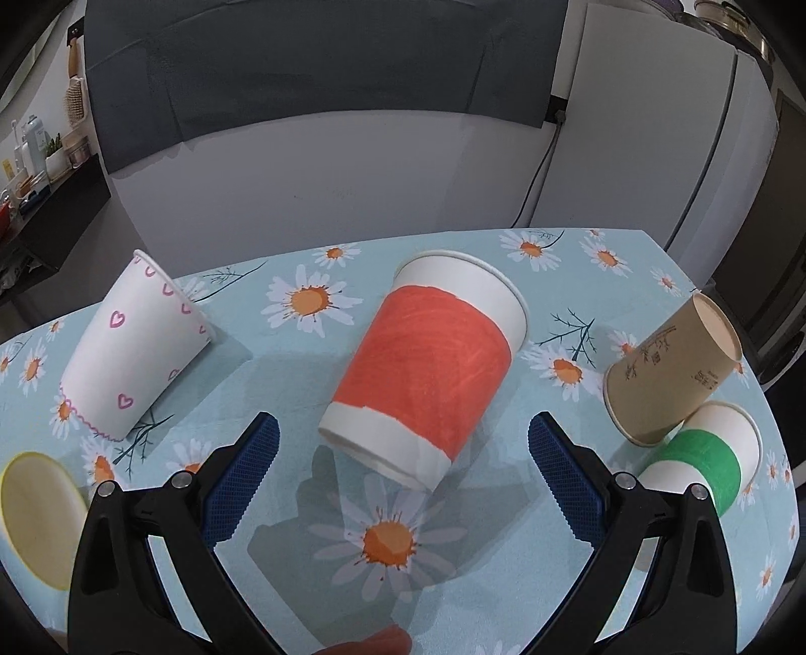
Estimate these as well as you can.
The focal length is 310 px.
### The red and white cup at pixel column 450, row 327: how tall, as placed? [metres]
0.067 metres

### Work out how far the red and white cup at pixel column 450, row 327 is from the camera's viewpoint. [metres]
0.117 metres

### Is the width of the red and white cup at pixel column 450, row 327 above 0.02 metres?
yes

